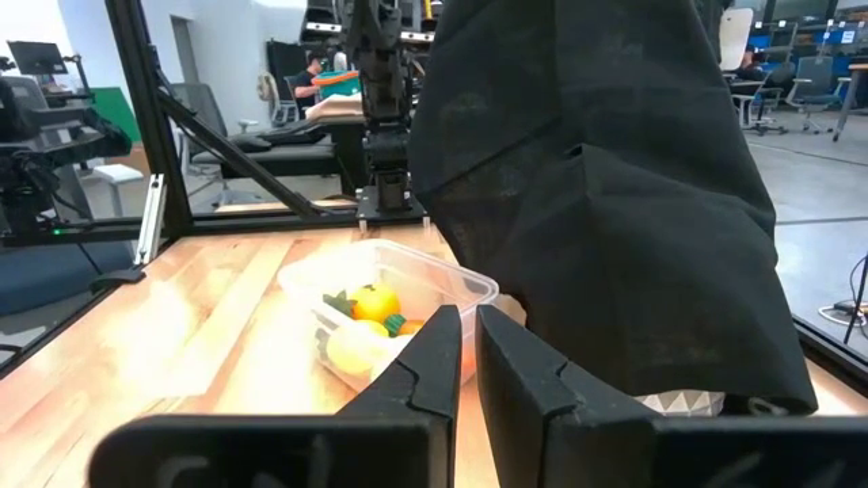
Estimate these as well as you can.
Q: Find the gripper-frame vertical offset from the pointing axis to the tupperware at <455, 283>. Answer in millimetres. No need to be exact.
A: 105mm down
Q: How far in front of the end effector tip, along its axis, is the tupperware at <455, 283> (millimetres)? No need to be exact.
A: 243mm
